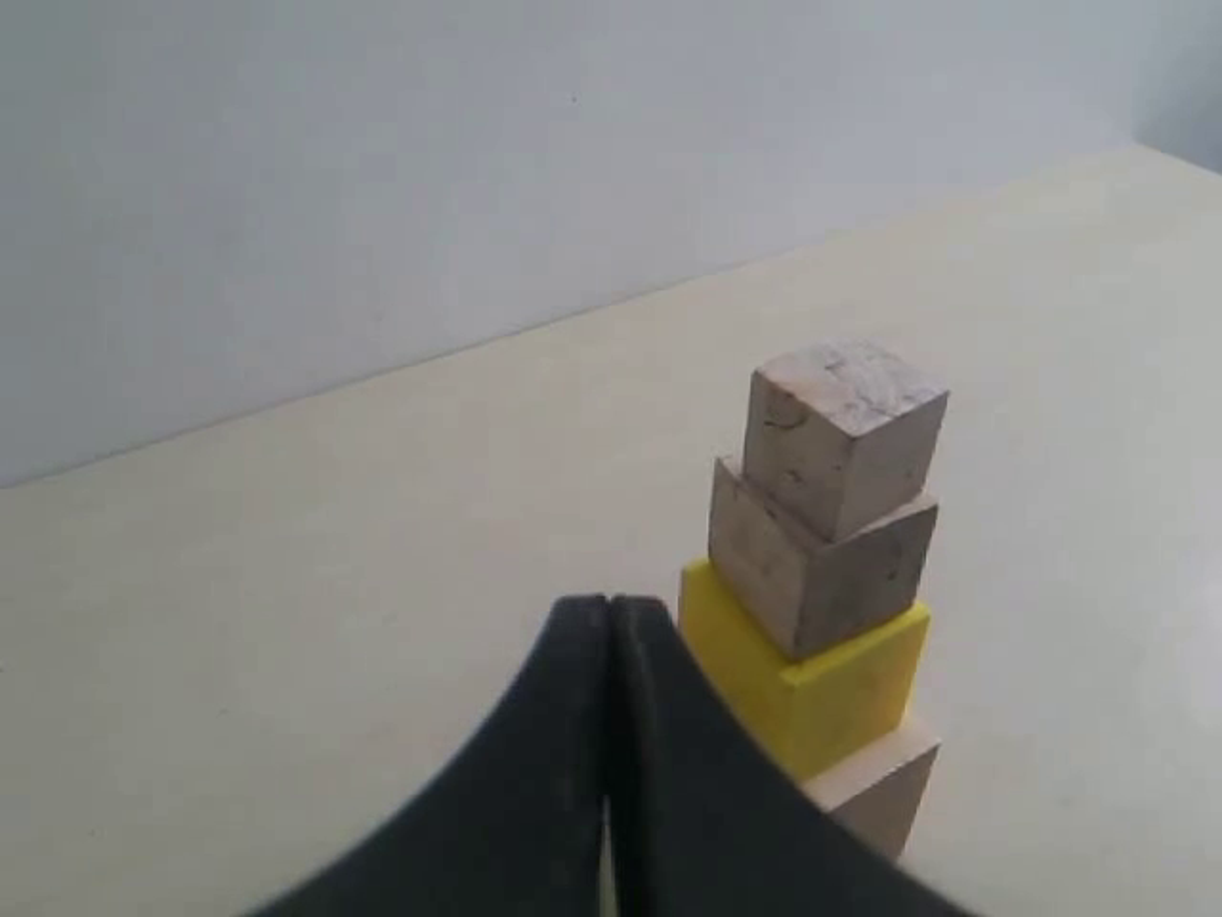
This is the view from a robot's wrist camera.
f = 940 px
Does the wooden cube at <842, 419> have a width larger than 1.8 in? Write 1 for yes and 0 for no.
1
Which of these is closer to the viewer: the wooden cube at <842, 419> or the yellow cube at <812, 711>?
The wooden cube
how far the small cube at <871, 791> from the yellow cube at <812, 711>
Approx. 2.1 in
